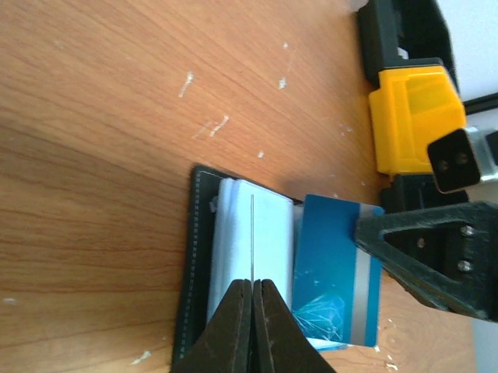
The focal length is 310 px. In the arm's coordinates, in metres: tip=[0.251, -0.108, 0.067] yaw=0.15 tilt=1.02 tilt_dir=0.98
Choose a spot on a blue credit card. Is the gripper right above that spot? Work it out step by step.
Blue credit card: pixel (336, 287)
Where the gripper would land: (152, 288)
Error right in the picture ≈ 0.102 m
Error up in the picture ≈ -0.003 m
Picture right, in the arm's axes = (cos(yaw), sin(yaw)) = (cos(0.15), sin(0.15)) = (0.989, 0.149)
Picture up, in the arm's axes = (-sin(yaw), cos(yaw)) = (-0.149, 0.989)
Move = error right × picture right + error up × picture up = 0.102 × (0.989, 0.149) + (-0.003) × (-0.149, 0.989) = (0.101, 0.012) m
Goal = tip + move = (0.251, -0.108) + (0.101, 0.012) = (0.352, -0.096) m
Distance to move = √(0.101² + 0.012²) = 0.102 m
Lined up (within 0.02 m)? 0.102 ≥ 0.02, so no
